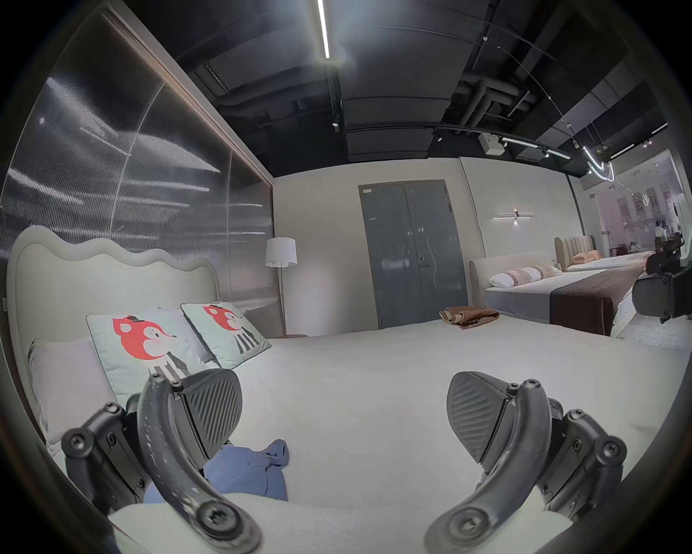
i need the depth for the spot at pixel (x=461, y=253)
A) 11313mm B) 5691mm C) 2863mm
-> C
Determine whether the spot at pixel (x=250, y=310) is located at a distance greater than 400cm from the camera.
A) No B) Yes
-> A
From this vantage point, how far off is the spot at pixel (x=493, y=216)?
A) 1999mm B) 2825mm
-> B
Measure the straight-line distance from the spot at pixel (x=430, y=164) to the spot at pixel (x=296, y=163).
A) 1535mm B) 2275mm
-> B
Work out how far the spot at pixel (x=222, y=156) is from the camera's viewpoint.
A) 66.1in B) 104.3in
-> A
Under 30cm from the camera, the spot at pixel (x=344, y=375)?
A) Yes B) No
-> B
